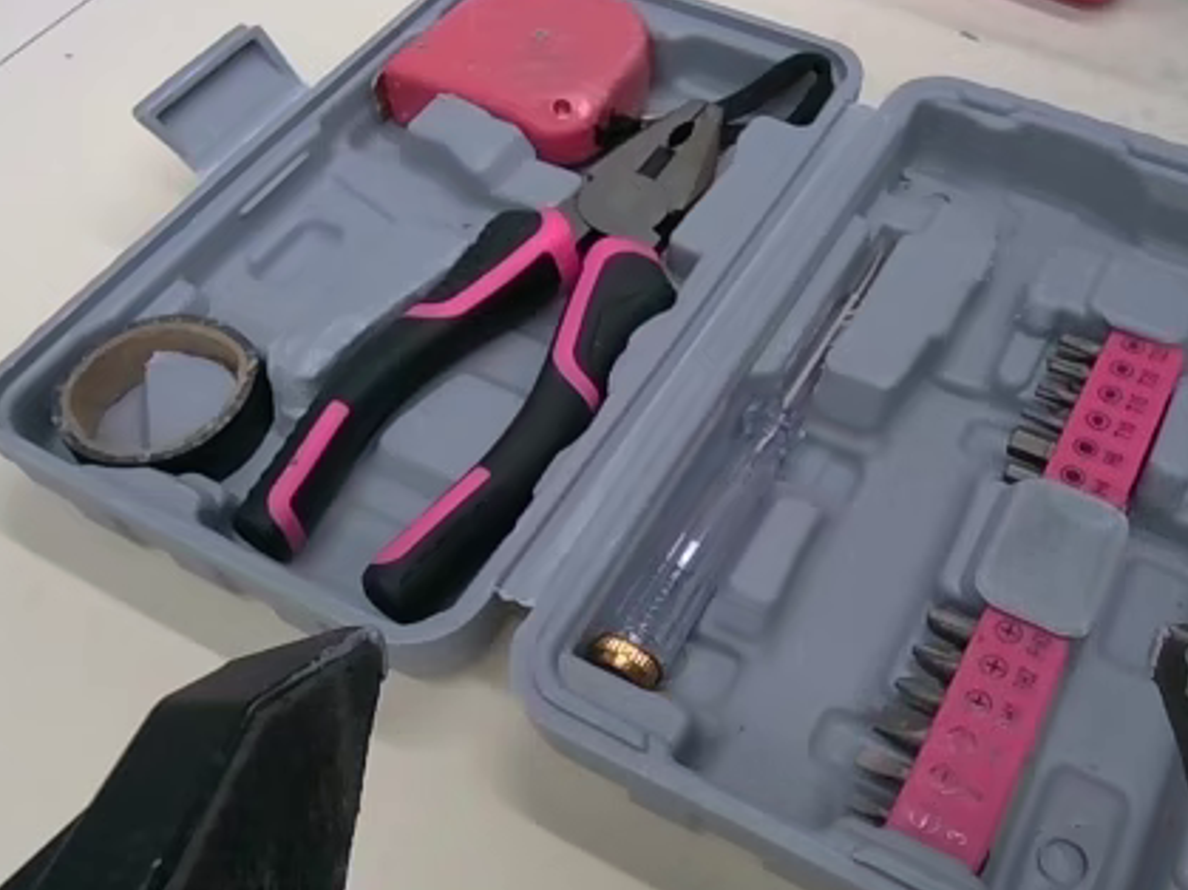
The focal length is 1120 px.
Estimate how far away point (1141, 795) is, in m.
0.193
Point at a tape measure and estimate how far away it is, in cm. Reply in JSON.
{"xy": [508, 75], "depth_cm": 28.4}
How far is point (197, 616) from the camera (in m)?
0.221
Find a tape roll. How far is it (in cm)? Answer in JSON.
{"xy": [163, 386], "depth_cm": 24.2}
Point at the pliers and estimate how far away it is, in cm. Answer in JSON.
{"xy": [591, 338], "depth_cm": 23.6}
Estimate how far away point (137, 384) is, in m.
0.248
